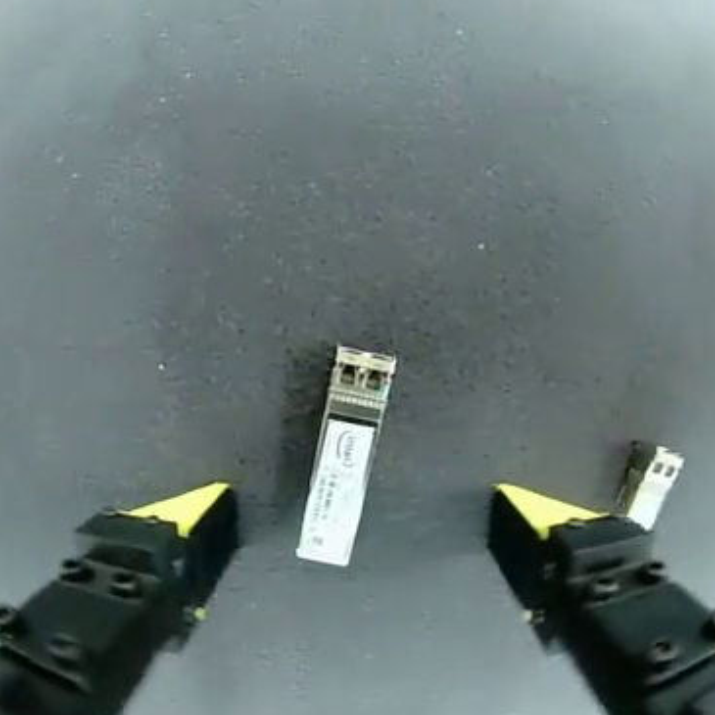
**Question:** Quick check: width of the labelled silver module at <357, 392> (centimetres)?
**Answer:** 1.3 centimetres

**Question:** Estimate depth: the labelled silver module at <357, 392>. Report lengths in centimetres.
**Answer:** 9.5 centimetres

